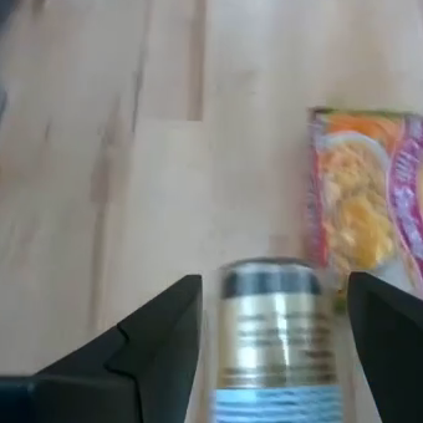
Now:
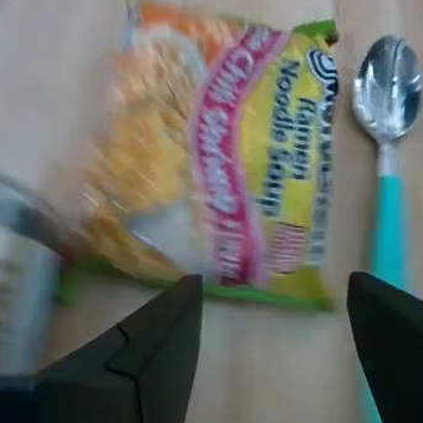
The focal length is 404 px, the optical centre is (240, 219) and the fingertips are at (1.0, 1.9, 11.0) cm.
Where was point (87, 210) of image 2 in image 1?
[337, 270]
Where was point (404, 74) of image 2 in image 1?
out of view
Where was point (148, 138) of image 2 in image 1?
[363, 216]
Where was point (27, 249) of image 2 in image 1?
[322, 303]
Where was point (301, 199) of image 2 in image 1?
out of view
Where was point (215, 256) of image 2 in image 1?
out of view
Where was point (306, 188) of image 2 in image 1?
out of view
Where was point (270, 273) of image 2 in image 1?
out of view
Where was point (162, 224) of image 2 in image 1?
[386, 274]
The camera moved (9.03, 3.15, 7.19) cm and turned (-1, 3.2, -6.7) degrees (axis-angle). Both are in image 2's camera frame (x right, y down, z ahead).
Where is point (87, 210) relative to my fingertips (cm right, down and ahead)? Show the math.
Same point in image 1: (337, 270)
Lens distortion: small
Corrected for the turn = (337, 270) rotated by (1, -3.2, 6.7) degrees = (307, 272)
Shift in x = 307 − 87 = 220 px
Pixels from centre = 307 − 240 = 67 px
Depth = (focal length × move right − pixels from centre × move ahead) ÷ shift = (404 × 9.03 − 67 × 7.19) ÷ 220 = (3648.12 − 481.73) ÷ 220 = 3166.39 ÷ 220 = 14.4 cm
Right of the camera = (x − centre x) × depth ÷ focal length = (87 − 240) × 14.4 ÷ 404 = -5.5 cm
Down from the camera = (y − centre y) × depth ÷ focal length = (210 − 219) × 14.4 ÷ 404 = -0.3 cm
Offset = (right, down, depth) − fingertips = (-5.5, -0.3, 14.4) − (1.0, 1.9, 11.0) = (-6.5, -2.2, 3.4) cm
Between the fingers? no
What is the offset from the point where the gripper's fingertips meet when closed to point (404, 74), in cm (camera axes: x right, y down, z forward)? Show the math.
Same point in image 1: out of view, so can't triangulate
Depth ≈ 21.2 cm
Right of the camera = (x − centre x) × depth ÷ focal length = (404 − 240) × 21.2 ÷ 404 = 8.6 cm
Down from the camera = (y − centre y) × depth ÷ focal length = (74 − 219) × 21.2 ÷ 404 = -7.6 cm
Offset = (right, down, depth) − fingertips = (8.6, -7.6, 21.2) − (1.0, 1.9, 11.0) = (7.6, -9.5, 10.2) cm
Between the fingers? no
